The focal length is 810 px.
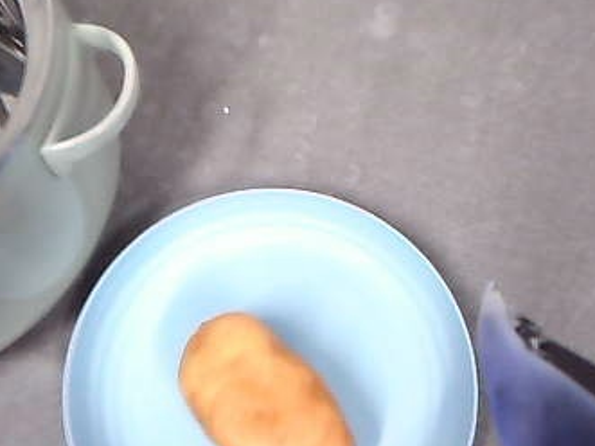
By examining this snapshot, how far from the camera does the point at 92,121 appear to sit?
0.385m

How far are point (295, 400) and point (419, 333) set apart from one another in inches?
3.43

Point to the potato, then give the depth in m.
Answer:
(266, 403), 0.359 m

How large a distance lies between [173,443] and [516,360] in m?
0.317

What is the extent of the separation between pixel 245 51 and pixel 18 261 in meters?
0.210

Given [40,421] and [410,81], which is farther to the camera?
[410,81]

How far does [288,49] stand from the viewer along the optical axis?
50.9 centimetres

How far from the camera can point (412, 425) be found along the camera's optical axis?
0.404 meters

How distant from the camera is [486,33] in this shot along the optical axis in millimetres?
504

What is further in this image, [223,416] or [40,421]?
[40,421]

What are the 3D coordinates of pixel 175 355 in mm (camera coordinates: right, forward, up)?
(-64, 425, -69)

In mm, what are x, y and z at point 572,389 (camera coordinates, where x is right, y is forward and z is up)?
(34, 107, -21)

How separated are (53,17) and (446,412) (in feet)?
0.868

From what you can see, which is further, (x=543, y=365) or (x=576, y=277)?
(x=576, y=277)

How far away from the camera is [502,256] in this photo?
44.3cm

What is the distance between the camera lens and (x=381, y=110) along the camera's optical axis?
486 millimetres

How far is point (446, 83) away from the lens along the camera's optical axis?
49.0 cm

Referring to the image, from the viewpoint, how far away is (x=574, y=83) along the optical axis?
0.485 metres
